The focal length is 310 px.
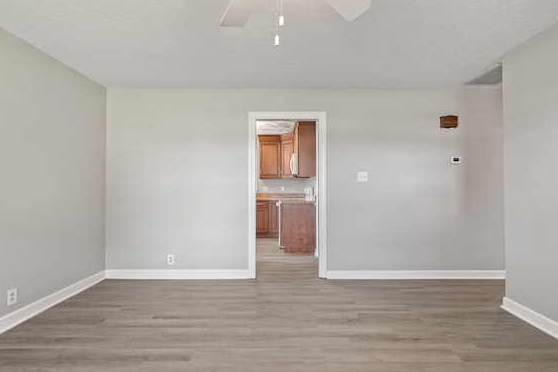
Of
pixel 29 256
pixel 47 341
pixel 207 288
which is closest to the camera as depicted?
pixel 47 341

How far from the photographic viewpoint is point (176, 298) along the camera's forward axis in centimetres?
326

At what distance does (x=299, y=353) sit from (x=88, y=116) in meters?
3.35

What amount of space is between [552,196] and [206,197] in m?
3.43

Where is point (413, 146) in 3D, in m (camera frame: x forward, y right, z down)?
(3.93, 1.70, -0.50)

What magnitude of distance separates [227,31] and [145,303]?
2.63m

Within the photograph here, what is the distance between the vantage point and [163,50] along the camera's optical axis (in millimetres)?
2874

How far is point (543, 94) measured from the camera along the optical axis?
8.19 feet

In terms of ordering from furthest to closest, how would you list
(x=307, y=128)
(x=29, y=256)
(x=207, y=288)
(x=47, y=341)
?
1. (x=307, y=128)
2. (x=207, y=288)
3. (x=29, y=256)
4. (x=47, y=341)

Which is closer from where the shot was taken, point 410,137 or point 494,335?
point 494,335

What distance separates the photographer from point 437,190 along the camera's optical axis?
3.91 metres

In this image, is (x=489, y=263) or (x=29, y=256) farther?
(x=489, y=263)

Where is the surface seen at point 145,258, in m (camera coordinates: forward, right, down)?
(3.95, -1.67, 0.91)

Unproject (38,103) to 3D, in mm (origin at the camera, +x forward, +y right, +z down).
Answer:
(2872, -2167, -743)

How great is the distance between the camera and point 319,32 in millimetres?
2548

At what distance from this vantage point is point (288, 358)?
2.09m

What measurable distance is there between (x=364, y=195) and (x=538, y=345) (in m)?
2.14

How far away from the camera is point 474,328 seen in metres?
2.51

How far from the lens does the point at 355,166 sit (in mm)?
3950

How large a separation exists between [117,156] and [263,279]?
2397mm

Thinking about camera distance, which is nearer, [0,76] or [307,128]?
[0,76]

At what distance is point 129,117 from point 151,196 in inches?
40.6

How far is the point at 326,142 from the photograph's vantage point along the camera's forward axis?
3956mm
